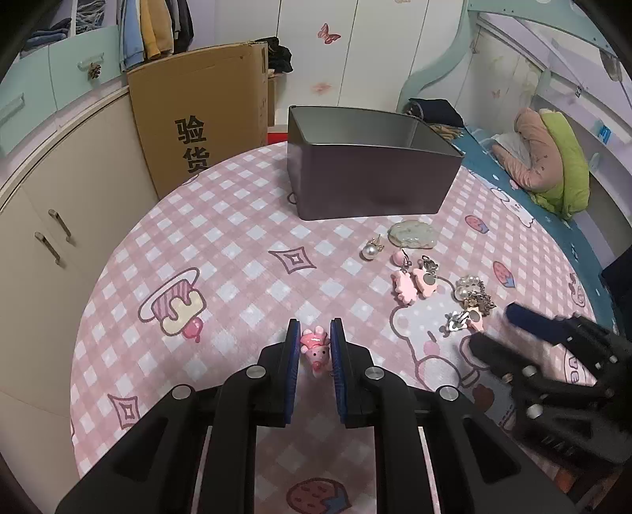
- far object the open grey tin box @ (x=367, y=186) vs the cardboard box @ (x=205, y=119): the cardboard box
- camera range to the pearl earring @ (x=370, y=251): 17.9 centimeters
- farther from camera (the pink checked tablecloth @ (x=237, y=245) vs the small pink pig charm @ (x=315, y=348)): the pink checked tablecloth
